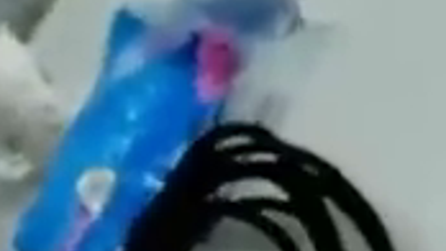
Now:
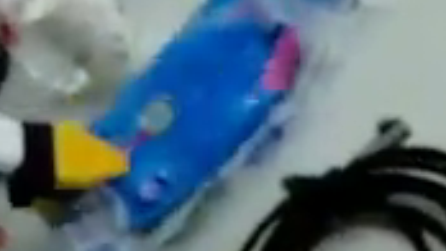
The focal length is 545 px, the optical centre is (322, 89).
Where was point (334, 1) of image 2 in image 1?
[271, 25]
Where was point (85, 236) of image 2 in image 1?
out of view
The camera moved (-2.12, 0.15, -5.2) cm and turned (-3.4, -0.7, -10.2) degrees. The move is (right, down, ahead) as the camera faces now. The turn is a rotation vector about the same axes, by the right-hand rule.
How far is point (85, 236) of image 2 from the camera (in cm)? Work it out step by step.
Match in image 1: out of view, so can't triangulate
Estimated depth ≈ 25.2 cm
